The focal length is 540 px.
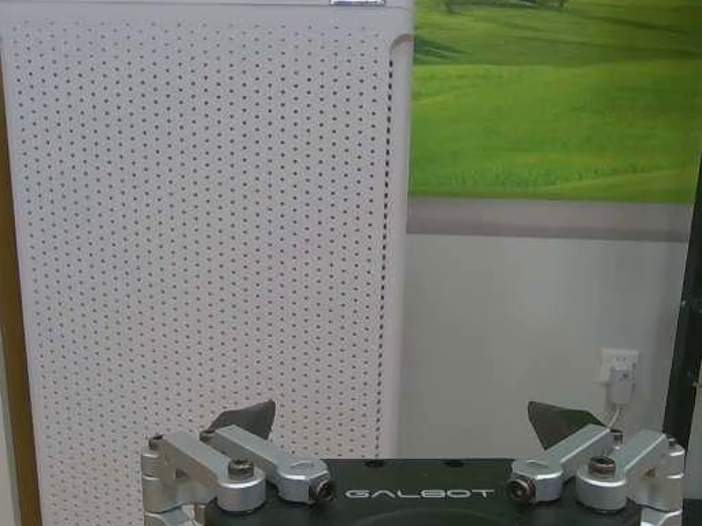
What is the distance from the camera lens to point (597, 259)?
120.6 centimetres

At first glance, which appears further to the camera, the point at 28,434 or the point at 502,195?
the point at 502,195

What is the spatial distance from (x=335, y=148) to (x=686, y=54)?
2.916 feet

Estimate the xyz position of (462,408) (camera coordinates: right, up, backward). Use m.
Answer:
(0.274, -0.358, -1.295)

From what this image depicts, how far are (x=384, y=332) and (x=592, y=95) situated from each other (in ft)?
2.561

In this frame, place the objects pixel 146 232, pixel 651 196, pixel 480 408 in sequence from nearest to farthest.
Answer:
pixel 146 232
pixel 651 196
pixel 480 408

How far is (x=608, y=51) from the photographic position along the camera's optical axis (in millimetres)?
1142

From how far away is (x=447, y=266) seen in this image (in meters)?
1.248

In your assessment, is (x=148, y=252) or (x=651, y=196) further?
(x=651, y=196)

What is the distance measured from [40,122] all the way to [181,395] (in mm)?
420

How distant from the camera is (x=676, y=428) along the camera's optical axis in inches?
42.99

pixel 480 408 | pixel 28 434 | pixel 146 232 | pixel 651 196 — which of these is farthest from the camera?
pixel 480 408

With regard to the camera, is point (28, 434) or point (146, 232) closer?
point (146, 232)

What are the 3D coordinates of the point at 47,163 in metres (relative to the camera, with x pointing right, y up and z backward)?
(-0.413, 0.135, -0.757)

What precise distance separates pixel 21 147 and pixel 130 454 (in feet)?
1.513

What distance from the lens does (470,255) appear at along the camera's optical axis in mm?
1238

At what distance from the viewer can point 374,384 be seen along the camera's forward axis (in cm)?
75.5

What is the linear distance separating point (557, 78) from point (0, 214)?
1.078 m

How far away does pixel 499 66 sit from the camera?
1172 millimetres

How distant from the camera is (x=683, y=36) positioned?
1121 mm

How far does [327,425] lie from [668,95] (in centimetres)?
100.3

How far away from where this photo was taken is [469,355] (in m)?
1.273

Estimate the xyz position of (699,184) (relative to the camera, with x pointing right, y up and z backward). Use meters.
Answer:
(0.695, 0.158, -1.045)
